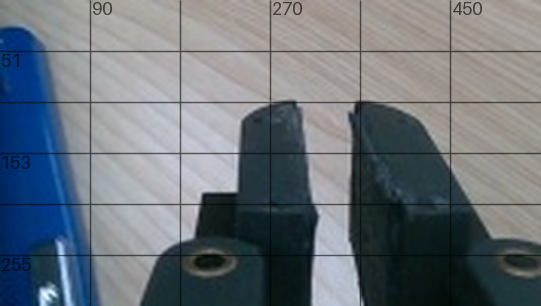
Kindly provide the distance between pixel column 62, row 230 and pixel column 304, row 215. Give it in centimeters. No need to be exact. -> 11 centimeters
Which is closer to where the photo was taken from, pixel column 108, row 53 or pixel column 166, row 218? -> Pixel column 166, row 218
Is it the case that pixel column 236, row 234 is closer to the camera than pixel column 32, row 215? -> Yes
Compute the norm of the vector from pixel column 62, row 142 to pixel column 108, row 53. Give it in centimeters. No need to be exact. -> 4 centimeters
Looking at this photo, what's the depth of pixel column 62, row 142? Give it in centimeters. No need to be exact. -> 20 centimeters
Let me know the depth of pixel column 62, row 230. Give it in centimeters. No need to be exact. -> 17 centimeters
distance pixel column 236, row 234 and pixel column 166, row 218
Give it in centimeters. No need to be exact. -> 11 centimeters
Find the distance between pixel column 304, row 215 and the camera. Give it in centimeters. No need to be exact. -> 8 centimeters
